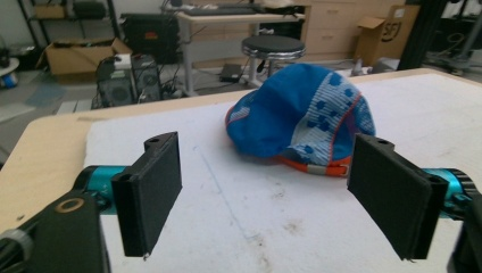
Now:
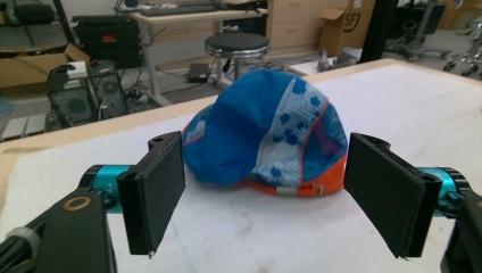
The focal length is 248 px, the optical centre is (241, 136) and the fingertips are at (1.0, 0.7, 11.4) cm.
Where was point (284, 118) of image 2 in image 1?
[319, 105]
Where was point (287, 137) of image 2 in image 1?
[320, 123]
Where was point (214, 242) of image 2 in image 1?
[252, 201]
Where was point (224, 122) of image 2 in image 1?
[267, 104]
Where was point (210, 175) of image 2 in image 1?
[251, 148]
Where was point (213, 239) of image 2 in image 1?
[251, 198]
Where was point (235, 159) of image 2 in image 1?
[273, 137]
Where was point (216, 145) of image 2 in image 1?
[258, 123]
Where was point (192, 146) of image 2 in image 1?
[237, 123]
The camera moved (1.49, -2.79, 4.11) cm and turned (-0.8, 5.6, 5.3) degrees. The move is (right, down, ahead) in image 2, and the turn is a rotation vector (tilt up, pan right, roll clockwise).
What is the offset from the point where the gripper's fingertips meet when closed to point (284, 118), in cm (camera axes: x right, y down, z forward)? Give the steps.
Match in image 1: (319, 105)
Lens distortion: small
With the camera's turn undone = (319, 105) rotated by (0.8, -5.6, -5.3) degrees = (290, 96)
Parallax in y = 96 - 118 = -22 px
Pixels from centre = 96 - 136 = -40 px
Depth = (focal length * move down - pixels from centre * move ahead) / parallax = (248 * (-2.79) - (-40) * 4.11) / (-22) = (-691.92 - (-164.4)) / (-22) = -527.52 / (-22) = 24.0 cm
Right of the camera = (x - centre x) * depth / focal length = (284 - 241) * 24.0 / 248 = 4.2 cm
Down from the camera = (y - centre y) * depth / focal length = (118 - 136) * 24.0 / 248 = -1.7 cm
Offset = (right, down, depth) - fingertips = (4.2, -1.7, 24.0) - (1.0, 0.7, 11.4) = (3.2, -2.4, 12.6) cm
Is that point where the fingertips would close? no
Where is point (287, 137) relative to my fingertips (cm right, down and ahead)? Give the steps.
Match in image 1: (320, 123)
Lens distortion: small
With the camera's turn undone = (320, 123) rotated by (0.8, -5.6, -5.3) degrees = (292, 114)
Parallax in y = 114 - 137 = -23 px
Pixels from centre = 114 - 136 = -22 px
Depth = (focal length * move down - pixels from centre * move ahead) / parallax = (248 * (-2.79) - (-22) * 4.11) / (-23) = (-691.92 - (-90.42)) / (-23) = -601.5 / (-23) = 26.2 cm
Right of the camera = (x - centre x) * depth / focal length = (287 - 241) * 26.2 / 248 = 4.9 cm
Down from the camera = (y - centre y) * depth / focal length = (137 - 136) * 26.2 / 248 = 0.1 cm
Offset = (right, down, depth) - fingertips = (4.9, 0.1, 26.2) - (1.0, 0.7, 11.4) = (3.9, -0.6, 14.8) cm
Is that point where the fingertips would close? no
